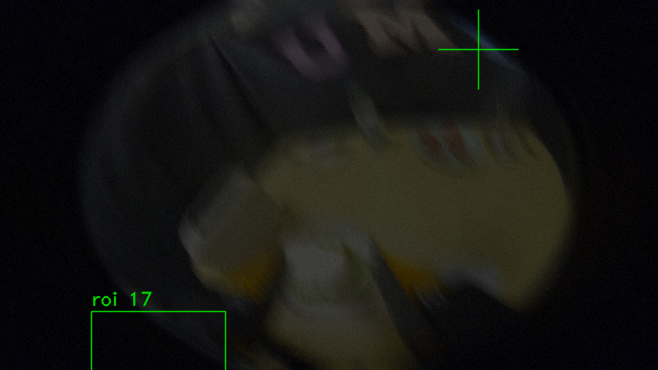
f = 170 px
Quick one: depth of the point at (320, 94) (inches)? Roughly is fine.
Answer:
Approximately 24 inches.
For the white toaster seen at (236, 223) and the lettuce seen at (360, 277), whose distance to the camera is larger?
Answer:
The white toaster.
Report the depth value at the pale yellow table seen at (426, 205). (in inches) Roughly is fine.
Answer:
Approximately 11 inches.
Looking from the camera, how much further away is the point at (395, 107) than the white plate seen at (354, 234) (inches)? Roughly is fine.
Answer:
Approximately 11 inches.
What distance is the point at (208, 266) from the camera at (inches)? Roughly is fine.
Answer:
Approximately 14 inches.
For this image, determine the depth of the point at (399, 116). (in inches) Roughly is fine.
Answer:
Approximately 23 inches.
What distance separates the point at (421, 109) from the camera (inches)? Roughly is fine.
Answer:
Approximately 20 inches.
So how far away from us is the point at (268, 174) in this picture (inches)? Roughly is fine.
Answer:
Approximately 24 inches.
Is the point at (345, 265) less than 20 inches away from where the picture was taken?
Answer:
Yes.
